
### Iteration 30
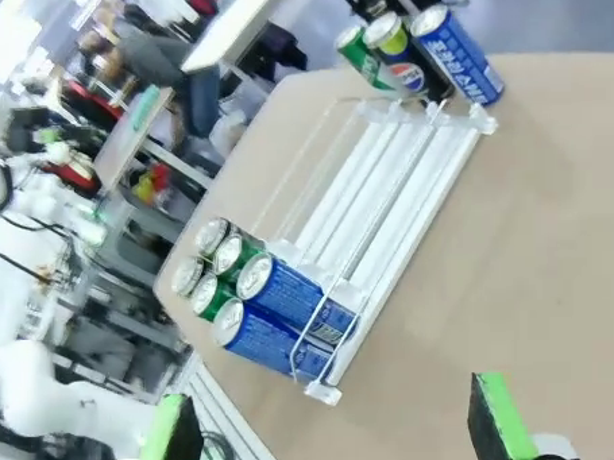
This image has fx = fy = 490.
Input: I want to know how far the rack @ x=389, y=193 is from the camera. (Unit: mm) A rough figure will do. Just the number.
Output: 609
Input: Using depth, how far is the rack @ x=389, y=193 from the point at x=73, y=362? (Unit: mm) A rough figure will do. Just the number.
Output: 2750
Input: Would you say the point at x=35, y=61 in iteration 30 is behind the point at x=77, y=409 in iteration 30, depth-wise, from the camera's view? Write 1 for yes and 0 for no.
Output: 1

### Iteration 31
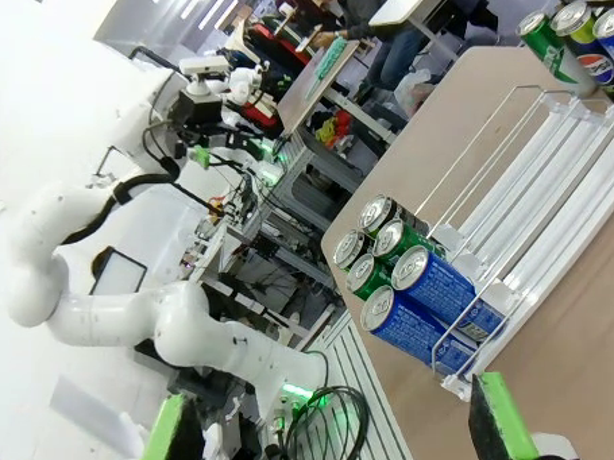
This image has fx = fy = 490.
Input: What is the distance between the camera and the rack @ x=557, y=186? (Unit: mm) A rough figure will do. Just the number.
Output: 546
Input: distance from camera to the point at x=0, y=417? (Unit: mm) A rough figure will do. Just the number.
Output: 2331
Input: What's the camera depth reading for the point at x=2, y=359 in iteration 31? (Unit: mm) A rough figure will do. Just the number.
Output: 2690
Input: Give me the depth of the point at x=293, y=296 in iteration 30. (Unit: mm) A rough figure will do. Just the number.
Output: 476
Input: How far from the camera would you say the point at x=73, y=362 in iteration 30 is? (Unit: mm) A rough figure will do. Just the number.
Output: 2720
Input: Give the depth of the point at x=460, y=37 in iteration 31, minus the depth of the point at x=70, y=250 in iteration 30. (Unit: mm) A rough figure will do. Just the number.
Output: 736
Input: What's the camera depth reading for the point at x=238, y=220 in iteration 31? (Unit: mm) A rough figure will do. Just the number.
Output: 2870
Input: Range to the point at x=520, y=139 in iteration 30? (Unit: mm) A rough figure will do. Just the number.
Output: 500
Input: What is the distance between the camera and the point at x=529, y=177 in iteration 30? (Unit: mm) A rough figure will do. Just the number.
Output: 465
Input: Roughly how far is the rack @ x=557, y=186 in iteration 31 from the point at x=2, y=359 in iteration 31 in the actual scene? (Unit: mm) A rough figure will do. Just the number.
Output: 3264
